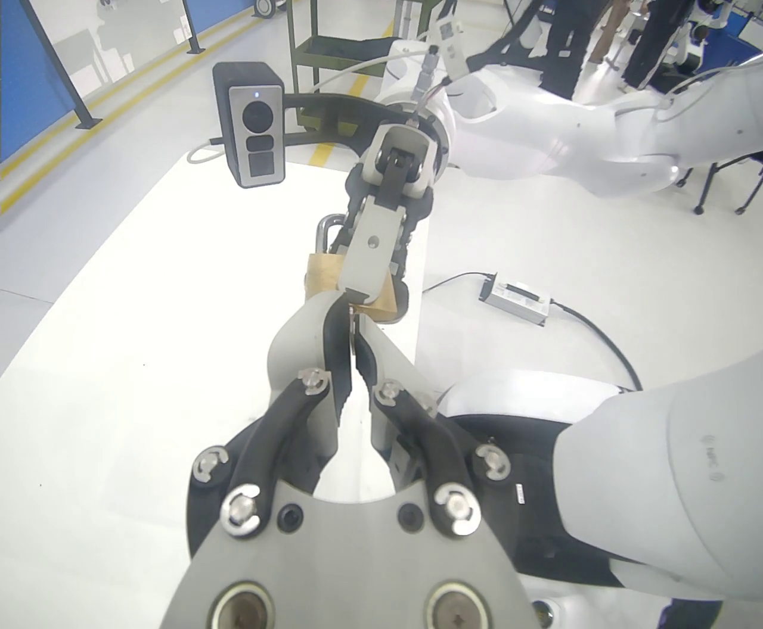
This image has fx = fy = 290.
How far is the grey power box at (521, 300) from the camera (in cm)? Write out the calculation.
Real size ~ 28.1 cm
Edges: (483, 284), (548, 312)
Size in the image = sqrt((548 - 483)**2 + (312 - 284)**2) = 71 px
Depth = focal length * real size / size in the image = 290 * 28.1 / 71 = 114.8 cm
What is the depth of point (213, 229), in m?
0.536
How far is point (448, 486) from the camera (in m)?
0.062
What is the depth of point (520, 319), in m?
1.190
